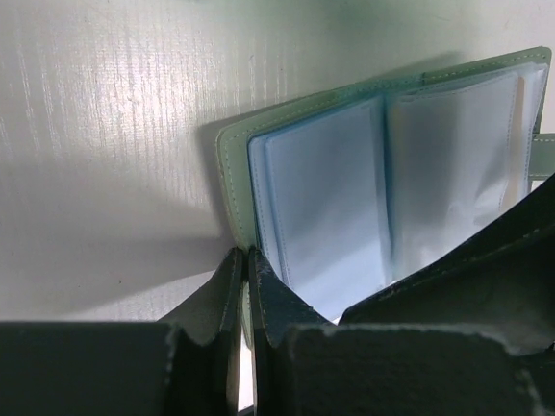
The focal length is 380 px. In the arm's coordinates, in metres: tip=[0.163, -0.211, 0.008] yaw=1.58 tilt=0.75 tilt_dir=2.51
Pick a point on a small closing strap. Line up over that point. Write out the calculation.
Small closing strap: pixel (542, 144)
Where the gripper would land: (234, 254)
Offset right in the image ≈ 0.156 m
Offset up in the image ≈ 0.040 m
Image right, in the arm's axes = (cos(yaw), sin(yaw)) = (cos(1.58), sin(1.58)) = (-0.009, 1.000)
Image up, in the arm's axes = (-sin(yaw), cos(yaw)) = (-1.000, -0.009)
Move = offset right × image right + offset up × image up = 0.156 × (-0.009, 1.000) + 0.040 × (-1.000, -0.009) = (-0.041, 0.156) m
Goal = tip + move = (0.163, -0.211) + (-0.041, 0.156) = (0.122, -0.055) m
Length of the move = √((-0.041)² + 0.156²) = 0.161 m
Lined up to begin with (within 0.02 m)? 0.161 ≥ 0.02, so no
